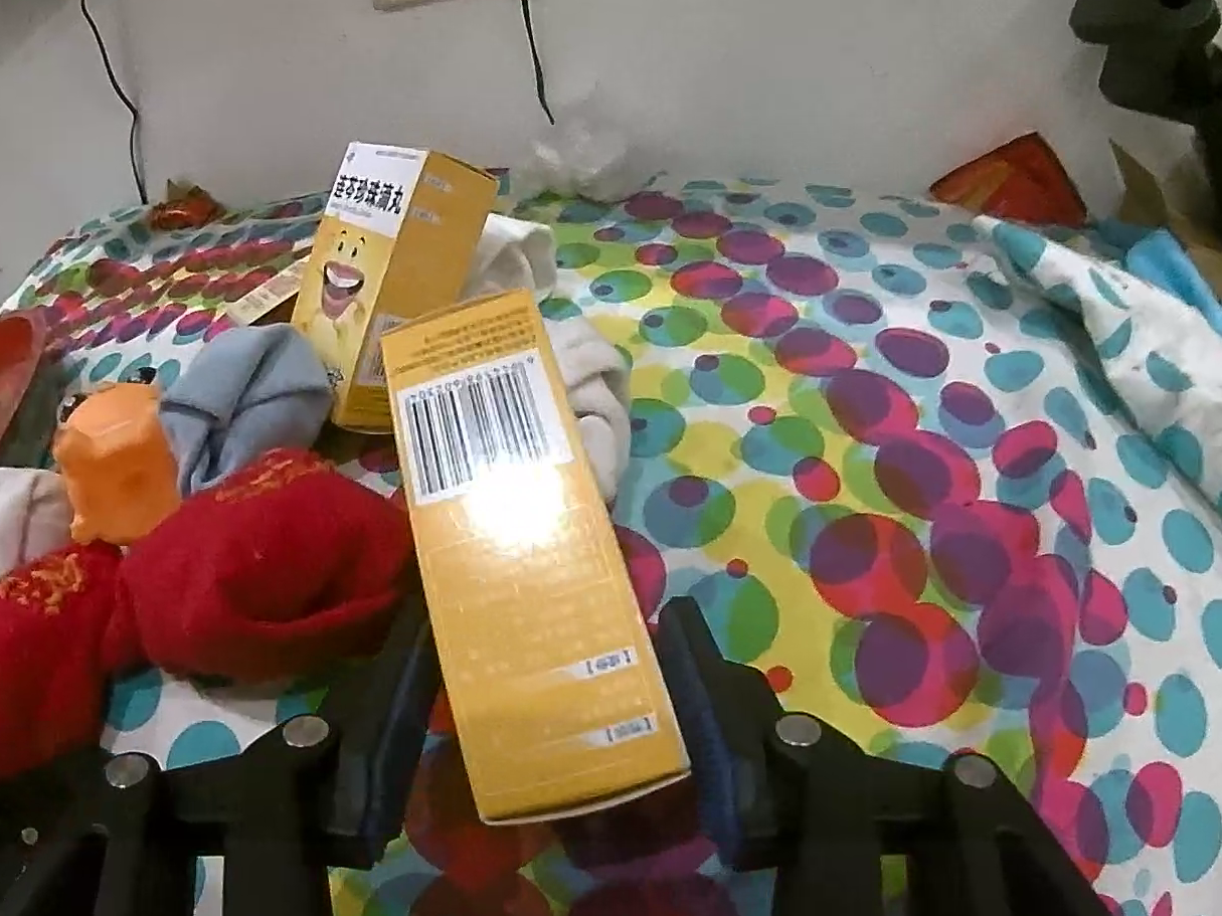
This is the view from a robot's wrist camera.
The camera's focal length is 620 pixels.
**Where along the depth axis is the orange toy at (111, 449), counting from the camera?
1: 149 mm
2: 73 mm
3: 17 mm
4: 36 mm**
1

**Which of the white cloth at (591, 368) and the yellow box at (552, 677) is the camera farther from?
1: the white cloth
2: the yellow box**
1

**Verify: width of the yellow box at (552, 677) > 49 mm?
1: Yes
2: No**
2

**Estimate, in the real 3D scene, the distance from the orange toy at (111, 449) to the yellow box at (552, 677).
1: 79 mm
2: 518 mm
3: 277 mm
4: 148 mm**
4

